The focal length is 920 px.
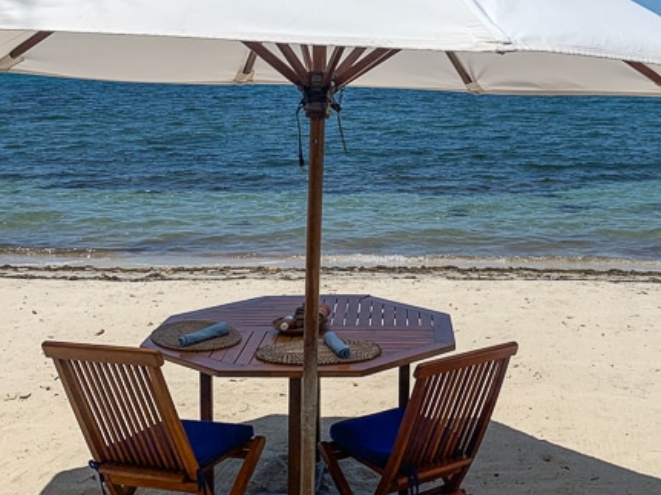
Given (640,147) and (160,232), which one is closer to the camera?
(160,232)

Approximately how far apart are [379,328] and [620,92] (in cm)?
153

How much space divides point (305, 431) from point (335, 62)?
1387 mm

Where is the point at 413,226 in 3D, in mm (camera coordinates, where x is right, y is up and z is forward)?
(1331, 345, 14745)

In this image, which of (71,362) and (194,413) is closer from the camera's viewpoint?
(71,362)

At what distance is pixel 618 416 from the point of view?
218 inches

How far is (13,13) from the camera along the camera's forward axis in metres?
2.31

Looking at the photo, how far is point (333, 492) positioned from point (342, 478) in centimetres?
75

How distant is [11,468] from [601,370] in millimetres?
3775

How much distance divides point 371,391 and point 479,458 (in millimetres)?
1242

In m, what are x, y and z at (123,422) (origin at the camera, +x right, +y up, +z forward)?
(-0.74, -0.62, 3.53)

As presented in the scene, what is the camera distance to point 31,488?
4760 millimetres

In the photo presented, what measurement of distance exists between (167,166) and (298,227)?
10493 mm

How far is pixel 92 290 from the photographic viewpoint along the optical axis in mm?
9251

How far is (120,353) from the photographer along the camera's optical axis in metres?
3.30

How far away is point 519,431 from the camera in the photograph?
210 inches

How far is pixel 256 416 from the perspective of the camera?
5.67 m

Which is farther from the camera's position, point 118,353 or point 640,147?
point 640,147

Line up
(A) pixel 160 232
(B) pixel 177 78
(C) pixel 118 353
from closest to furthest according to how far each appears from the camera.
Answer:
(C) pixel 118 353
(B) pixel 177 78
(A) pixel 160 232

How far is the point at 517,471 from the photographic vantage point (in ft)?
15.7

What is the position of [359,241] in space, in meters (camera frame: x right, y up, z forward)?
(0.44, 0.10, 13.51)

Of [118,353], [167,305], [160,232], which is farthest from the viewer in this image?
[160,232]

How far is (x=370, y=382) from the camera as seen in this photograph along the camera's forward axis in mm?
6253
